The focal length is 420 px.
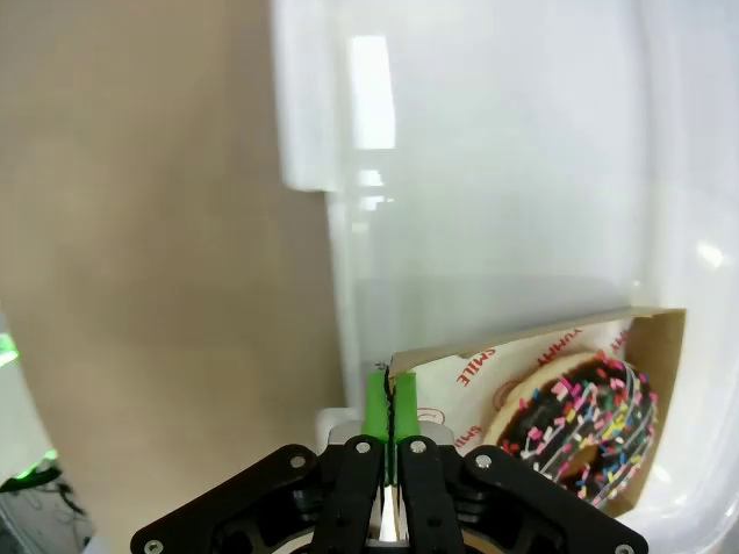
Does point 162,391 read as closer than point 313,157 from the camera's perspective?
No

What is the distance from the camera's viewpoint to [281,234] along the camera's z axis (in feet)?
0.622

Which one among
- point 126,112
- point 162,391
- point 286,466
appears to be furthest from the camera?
point 162,391

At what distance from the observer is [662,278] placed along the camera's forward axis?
0.176 meters

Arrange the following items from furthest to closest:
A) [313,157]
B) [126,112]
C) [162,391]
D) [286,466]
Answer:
[162,391] → [126,112] → [313,157] → [286,466]

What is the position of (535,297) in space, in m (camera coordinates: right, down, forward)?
(0.075, 0.009, 0.182)

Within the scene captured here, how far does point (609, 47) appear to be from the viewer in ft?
0.487

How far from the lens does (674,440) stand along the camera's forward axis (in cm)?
20.0

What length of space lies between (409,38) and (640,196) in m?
0.126

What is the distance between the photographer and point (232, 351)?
208 millimetres

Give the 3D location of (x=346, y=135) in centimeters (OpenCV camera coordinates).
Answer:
(-0.9, -5.7, 16.4)

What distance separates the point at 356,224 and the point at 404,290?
0.119 feet

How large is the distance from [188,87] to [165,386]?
0.162 meters

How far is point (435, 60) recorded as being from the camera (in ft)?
0.515

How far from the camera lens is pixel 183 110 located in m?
0.176

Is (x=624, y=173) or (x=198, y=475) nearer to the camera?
(x=624, y=173)

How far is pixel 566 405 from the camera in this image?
15.4 centimetres

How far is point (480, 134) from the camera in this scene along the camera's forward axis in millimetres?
165

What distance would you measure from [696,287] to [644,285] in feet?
0.122

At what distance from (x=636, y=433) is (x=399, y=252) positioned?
14.2 centimetres

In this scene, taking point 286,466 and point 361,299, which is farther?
point 361,299

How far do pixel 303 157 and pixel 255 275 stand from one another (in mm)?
67

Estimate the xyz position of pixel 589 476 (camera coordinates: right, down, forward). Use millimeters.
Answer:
(105, 94, 166)
